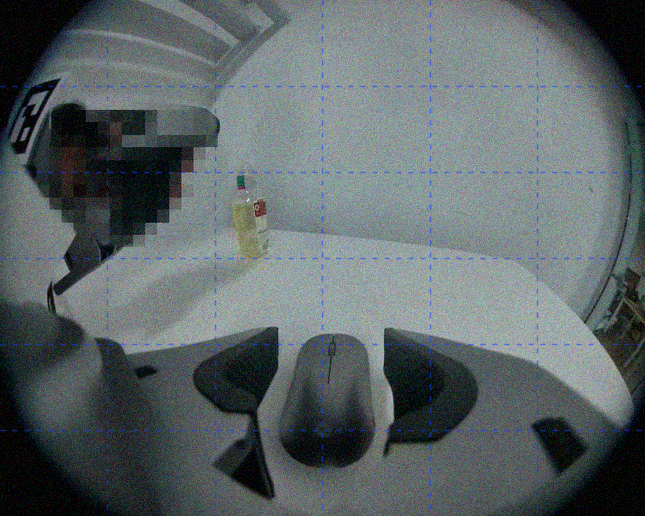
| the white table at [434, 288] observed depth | 24.8 centimeters |
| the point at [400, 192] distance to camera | 51.3 centimeters |
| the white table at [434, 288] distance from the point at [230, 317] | 35.0 centimeters |
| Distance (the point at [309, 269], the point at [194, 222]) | 86.6 centimeters |
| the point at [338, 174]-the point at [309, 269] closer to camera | the point at [309, 269] |
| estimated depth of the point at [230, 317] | 19.0 centimeters |
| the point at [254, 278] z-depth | 27.7 centimeters |
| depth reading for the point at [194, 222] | 72.1 centimeters |
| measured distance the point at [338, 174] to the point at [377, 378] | 61.7 centimeters |
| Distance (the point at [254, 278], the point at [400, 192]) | 55.6 centimeters |
